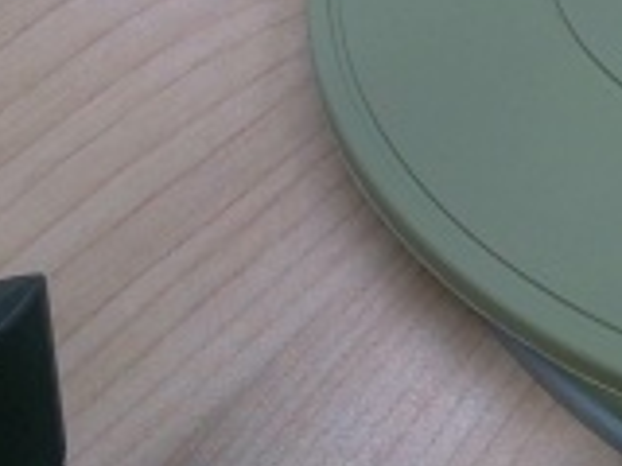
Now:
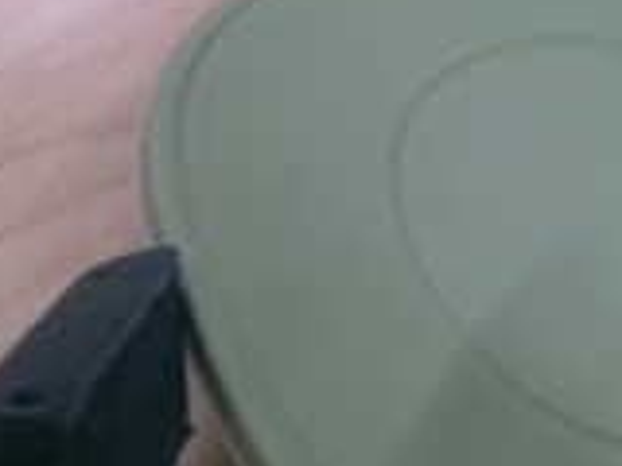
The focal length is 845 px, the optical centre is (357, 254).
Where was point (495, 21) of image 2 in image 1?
out of view
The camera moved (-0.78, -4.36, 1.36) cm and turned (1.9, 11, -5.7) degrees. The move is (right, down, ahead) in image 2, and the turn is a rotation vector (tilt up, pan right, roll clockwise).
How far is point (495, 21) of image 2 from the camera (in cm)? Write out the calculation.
In image 1: out of view, so can't triangulate
Estimated depth ≈ 15.8 cm
